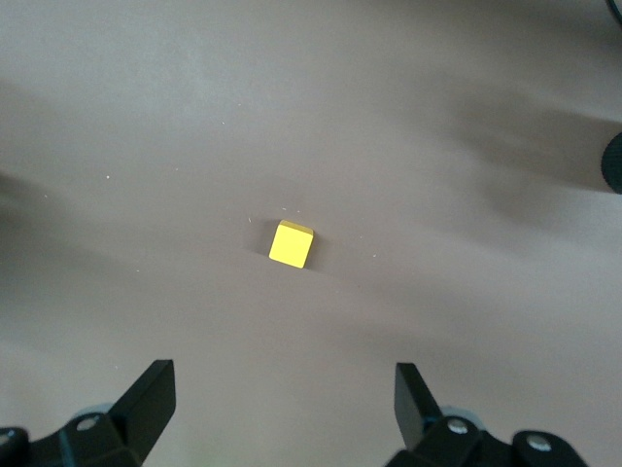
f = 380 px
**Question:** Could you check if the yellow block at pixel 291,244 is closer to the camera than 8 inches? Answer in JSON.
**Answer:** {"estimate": false}

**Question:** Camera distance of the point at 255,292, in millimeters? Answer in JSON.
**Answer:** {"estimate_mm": 580}

